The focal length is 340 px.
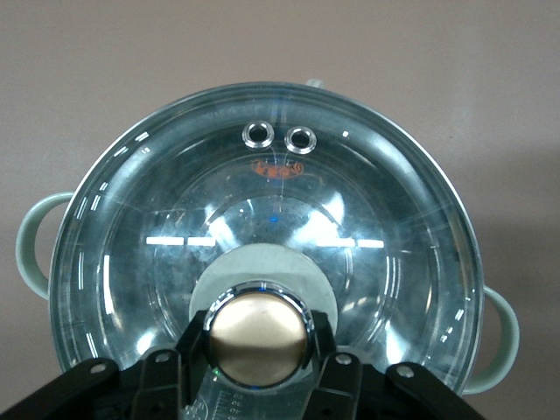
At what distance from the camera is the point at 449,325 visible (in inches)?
7.10

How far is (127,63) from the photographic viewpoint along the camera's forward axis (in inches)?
12.50

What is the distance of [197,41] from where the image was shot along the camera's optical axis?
12.51 inches

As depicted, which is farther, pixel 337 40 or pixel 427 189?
pixel 337 40

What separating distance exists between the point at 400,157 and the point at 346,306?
89mm

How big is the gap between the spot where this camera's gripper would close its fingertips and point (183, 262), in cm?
6.7

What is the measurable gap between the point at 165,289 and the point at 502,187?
12.36 inches

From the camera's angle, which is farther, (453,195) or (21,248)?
(21,248)

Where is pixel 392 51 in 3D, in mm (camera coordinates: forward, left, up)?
(320, -104, 154)

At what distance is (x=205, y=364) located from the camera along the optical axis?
144 mm

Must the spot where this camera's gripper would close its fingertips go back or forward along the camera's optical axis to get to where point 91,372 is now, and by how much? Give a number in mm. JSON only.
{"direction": "back", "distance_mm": 60}

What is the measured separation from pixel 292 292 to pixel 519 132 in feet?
1.018

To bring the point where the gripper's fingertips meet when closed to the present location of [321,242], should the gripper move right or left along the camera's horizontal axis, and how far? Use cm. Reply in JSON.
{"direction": "right", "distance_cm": 3.2}

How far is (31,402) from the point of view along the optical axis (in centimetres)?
9.1

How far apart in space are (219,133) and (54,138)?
0.741 ft

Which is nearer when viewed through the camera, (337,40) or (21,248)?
(21,248)

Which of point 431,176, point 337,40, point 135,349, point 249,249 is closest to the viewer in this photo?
point 249,249

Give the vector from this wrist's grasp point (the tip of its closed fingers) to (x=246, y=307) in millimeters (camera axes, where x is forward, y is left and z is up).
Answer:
(-35, 4, 27)

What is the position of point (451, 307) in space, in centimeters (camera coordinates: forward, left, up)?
(18.0, -9.0, -5.0)

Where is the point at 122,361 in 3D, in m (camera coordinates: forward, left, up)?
(0.199, 0.094, -0.087)

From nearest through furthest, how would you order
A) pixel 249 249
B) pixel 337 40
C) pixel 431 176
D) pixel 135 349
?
1. pixel 249 249
2. pixel 431 176
3. pixel 135 349
4. pixel 337 40

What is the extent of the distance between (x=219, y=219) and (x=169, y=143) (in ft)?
0.162

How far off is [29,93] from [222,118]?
0.836 ft

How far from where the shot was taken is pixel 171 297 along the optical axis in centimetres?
19.9

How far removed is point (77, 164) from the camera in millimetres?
319

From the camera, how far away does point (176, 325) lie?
200mm

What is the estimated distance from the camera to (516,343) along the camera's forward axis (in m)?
0.205
